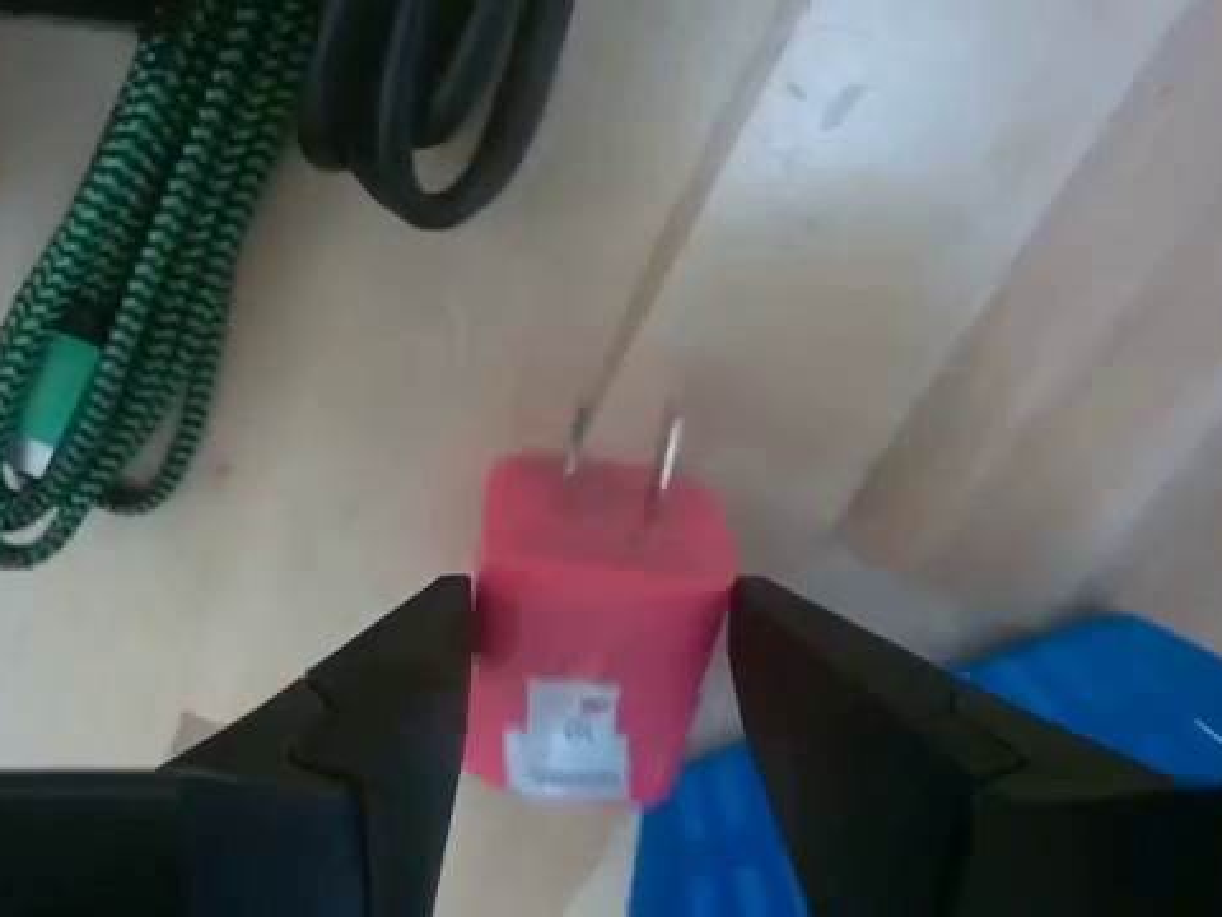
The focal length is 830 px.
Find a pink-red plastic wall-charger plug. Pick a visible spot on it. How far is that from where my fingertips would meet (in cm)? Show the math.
Where the fingertips would meet: pixel (604, 607), depth ≈ 10.9 cm
Pink-red plastic wall-charger plug: pixel (596, 625), depth ≈ 10.0 cm
Forward = object depth − fingertip depth = 10.0 − 10.9 = -0.9 cm
Right of the fingertips ≈ -0.2 cm
Down from the fingertips ≈ 0.1 cm
Distance = √(forward² + right² + down²) = √((-0.9)² + (-0.2)² + 0.1²) = 0.9 cm
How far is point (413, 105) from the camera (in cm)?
8.8
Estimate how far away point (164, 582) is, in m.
0.14
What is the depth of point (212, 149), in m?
0.10
